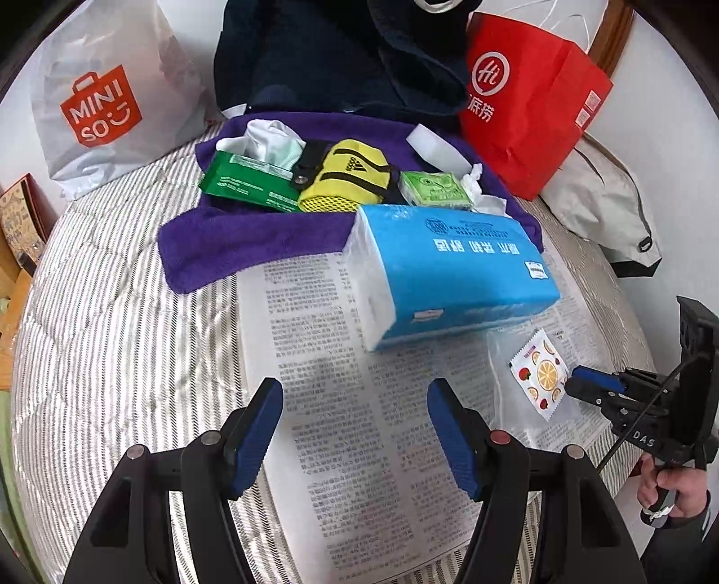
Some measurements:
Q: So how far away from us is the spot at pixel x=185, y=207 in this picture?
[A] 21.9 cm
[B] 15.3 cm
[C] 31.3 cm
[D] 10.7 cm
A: [A] 21.9 cm
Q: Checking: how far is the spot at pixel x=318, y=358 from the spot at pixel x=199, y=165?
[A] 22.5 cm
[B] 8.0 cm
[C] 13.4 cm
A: [A] 22.5 cm
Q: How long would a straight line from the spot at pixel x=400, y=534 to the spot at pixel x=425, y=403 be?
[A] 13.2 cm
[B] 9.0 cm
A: [B] 9.0 cm
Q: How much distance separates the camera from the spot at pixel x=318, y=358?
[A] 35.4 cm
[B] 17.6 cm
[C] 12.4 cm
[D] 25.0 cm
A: [B] 17.6 cm
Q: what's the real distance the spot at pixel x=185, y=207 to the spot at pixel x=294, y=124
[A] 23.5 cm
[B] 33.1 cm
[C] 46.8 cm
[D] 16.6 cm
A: [D] 16.6 cm
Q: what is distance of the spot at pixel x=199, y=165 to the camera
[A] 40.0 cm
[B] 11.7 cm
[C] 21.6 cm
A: [C] 21.6 cm
